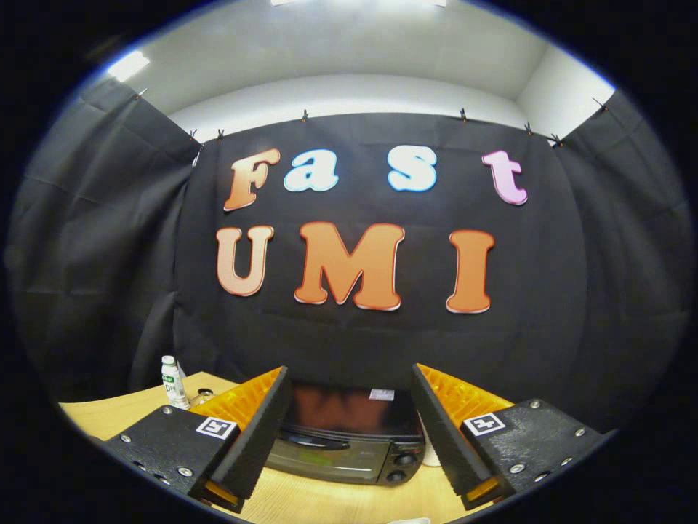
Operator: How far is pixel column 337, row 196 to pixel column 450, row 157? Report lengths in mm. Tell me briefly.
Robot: Straight line: 449mm.
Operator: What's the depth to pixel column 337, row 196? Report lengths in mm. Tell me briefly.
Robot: About 777mm from the camera.
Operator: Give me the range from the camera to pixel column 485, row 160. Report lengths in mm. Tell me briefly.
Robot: Around 709mm.
